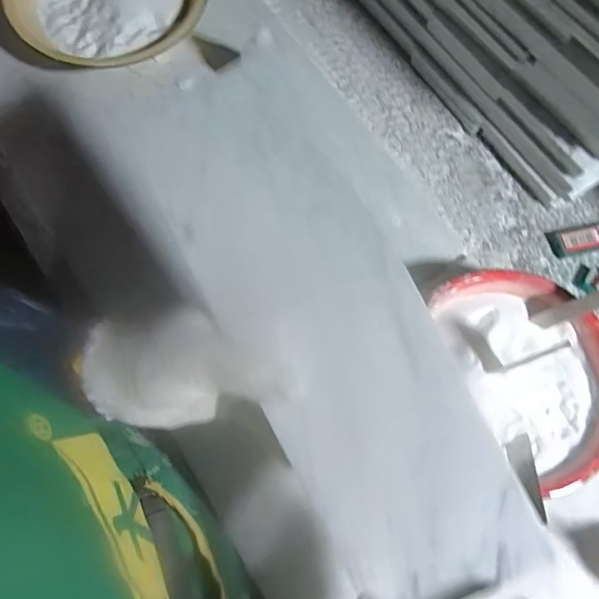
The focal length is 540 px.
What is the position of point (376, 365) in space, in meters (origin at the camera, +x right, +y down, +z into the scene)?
(0.039, 0.033, 0.275)

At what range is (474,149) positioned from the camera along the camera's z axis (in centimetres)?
53.5

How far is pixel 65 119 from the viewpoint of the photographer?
49.7 cm

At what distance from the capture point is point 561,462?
0.407 metres

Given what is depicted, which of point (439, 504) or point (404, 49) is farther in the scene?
point (404, 49)

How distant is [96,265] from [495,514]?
378mm

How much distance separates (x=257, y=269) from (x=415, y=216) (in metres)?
0.257

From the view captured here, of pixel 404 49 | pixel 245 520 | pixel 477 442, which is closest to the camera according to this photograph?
pixel 477 442

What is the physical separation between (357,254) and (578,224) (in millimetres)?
336

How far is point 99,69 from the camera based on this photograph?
51.1 centimetres

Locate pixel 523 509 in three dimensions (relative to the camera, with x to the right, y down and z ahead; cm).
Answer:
(11.3, 10.6, 27.8)

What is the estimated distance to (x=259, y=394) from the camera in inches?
10.91

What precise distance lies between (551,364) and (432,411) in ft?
0.655

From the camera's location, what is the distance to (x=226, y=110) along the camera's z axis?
284 millimetres

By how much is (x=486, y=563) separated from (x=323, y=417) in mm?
111

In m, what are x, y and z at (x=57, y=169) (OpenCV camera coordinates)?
(-0.225, -0.121, 0.496)

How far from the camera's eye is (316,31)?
1.856 ft

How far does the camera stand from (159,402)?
29.2cm

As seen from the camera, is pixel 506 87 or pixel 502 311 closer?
pixel 502 311

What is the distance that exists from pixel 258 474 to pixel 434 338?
204mm

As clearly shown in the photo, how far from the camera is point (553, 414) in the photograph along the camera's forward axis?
16.50 inches

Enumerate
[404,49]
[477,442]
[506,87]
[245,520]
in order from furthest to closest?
[404,49], [506,87], [245,520], [477,442]
